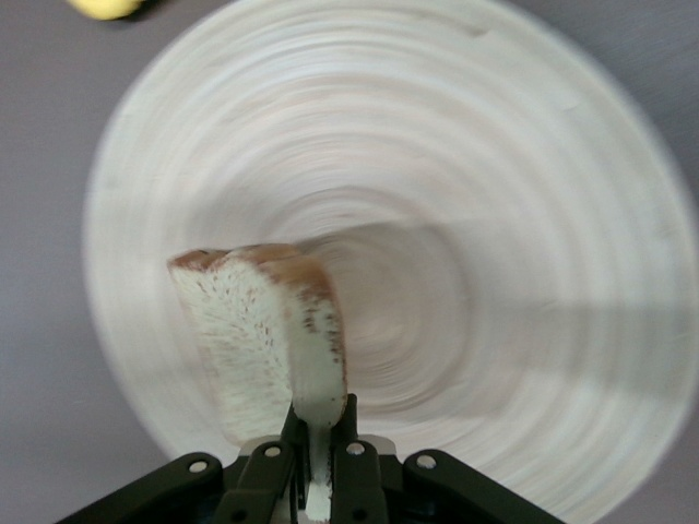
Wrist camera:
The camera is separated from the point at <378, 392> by 240 millimeters.
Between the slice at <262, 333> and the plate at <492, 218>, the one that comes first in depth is the slice.
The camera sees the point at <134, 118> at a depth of 217 millimeters.
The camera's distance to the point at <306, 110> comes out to 204 millimeters.
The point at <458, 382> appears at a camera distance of 228 millimeters.
